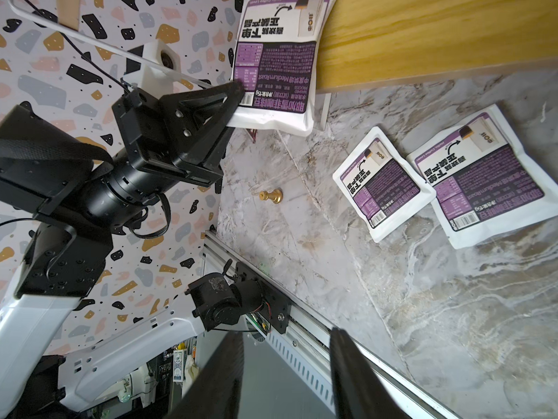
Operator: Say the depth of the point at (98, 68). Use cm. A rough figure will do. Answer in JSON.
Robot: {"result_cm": 53}
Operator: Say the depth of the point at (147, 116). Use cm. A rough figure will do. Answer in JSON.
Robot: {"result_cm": 20}
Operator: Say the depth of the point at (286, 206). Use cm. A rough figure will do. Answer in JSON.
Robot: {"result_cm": 48}
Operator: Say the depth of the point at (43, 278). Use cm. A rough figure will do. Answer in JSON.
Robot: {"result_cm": 24}
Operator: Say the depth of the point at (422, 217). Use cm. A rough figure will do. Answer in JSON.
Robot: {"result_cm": 29}
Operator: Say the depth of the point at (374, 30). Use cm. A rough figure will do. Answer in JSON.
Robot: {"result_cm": 17}
